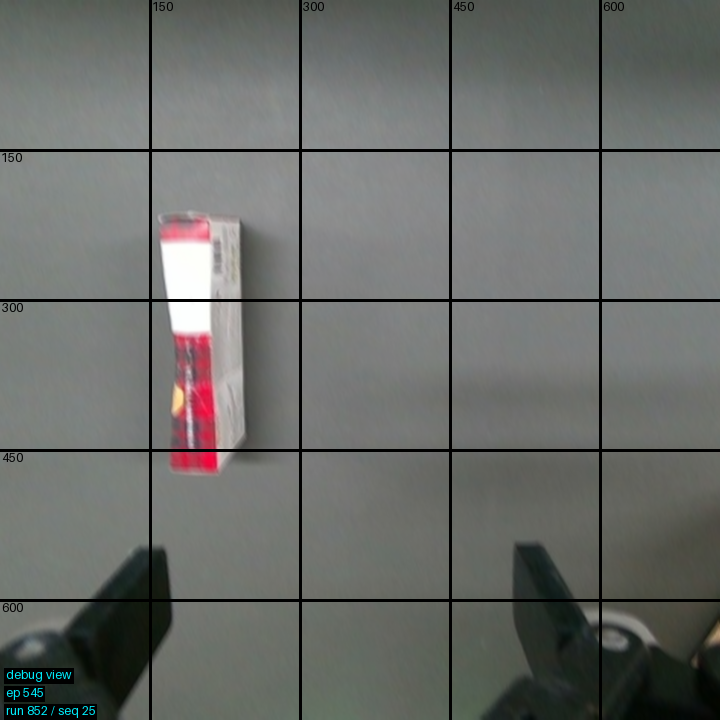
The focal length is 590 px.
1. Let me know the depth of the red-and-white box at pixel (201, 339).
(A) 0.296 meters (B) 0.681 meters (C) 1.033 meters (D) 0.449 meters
(D) 0.449 meters
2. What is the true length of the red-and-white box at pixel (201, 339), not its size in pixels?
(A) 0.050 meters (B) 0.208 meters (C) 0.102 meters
(B) 0.208 meters
